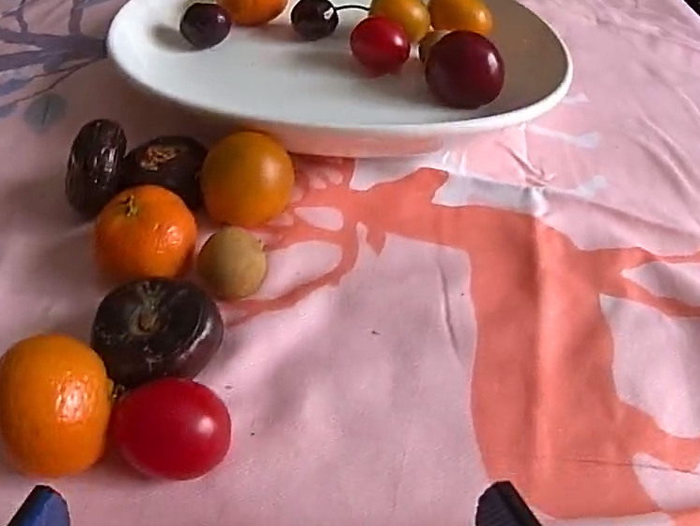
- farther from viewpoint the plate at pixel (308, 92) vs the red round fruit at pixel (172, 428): plate
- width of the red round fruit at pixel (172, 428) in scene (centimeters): 3.5
